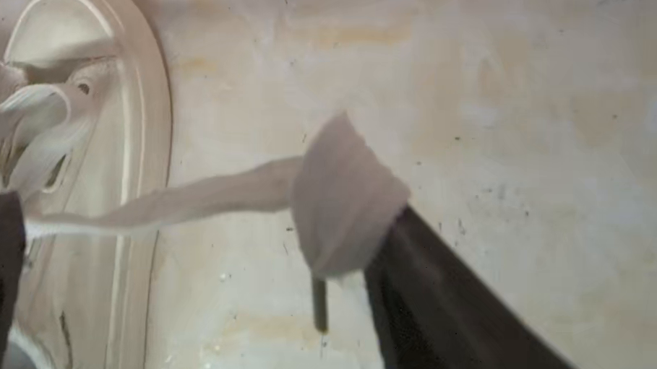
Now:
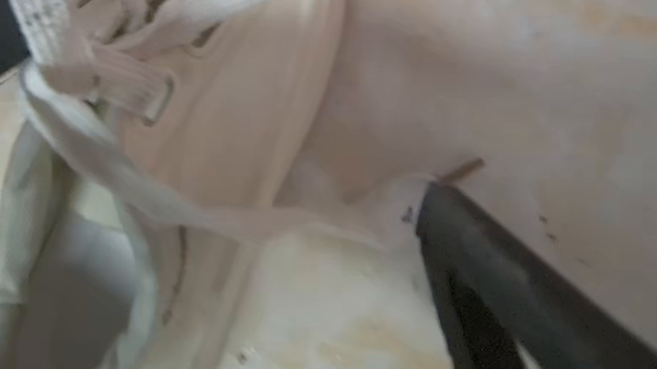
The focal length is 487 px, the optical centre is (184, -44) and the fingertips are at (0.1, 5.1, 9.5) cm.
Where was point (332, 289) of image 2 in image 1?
[204, 300]
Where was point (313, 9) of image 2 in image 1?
[132, 108]
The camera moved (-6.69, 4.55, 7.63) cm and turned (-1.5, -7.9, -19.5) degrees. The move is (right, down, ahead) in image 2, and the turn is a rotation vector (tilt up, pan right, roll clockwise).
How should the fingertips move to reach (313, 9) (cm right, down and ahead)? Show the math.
Match in image 1: (132, 108)
Lens distortion: small
With the camera's turn undone = (132, 108) rotated by (1.5, 7.9, 19.5) degrees = (154, 78)
Parallax in x = 154 − 313 = -159 px
Pixels from centre = 154 − 184 = -30 px
Depth = (focal length × move right − pixels from centre × move ahead) / parallax = (487 × (-6.69) − (-30) × 7.63) / (-159) = (-3258.03 − (-228.9)) / (-159) = -3029.13 / (-159) = 19.1 cm
Right of the camera ≈ 5.0 cm
Down from the camera ≈ 1.9 cm
Offset = (right, down, depth) − fingertips = (5.0, 1.9, 19.1) − (0.1, 5.1, 9.5) = (4.9, -3.2, 9.6) cm
Would closing now pinch that exact spot? no
